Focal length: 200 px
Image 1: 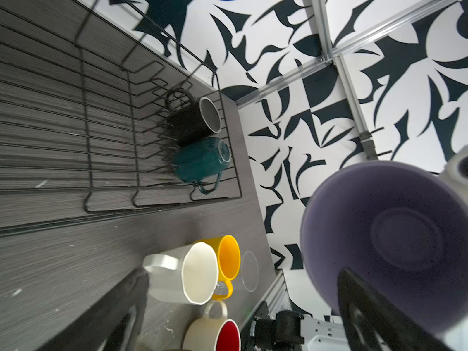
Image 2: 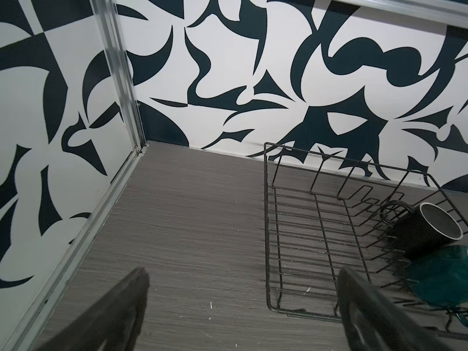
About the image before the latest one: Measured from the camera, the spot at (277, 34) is 627 mm away.
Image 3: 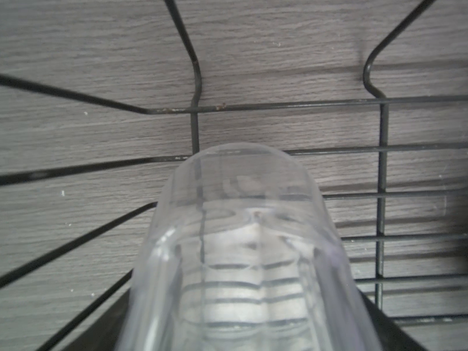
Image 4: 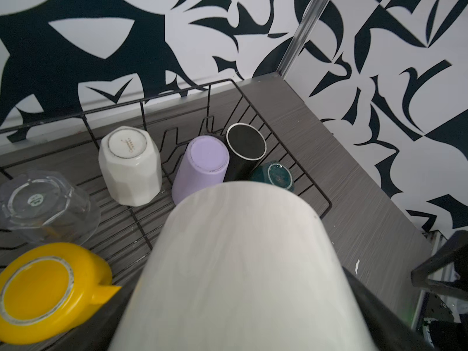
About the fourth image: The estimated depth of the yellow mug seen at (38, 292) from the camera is 181 mm.
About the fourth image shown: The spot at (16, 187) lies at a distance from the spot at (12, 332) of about 129 mm.
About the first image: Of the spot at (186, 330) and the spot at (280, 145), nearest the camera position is the spot at (186, 330).
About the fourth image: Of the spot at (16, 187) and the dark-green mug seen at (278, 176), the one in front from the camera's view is the spot at (16, 187).
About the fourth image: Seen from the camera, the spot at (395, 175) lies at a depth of 648 mm.
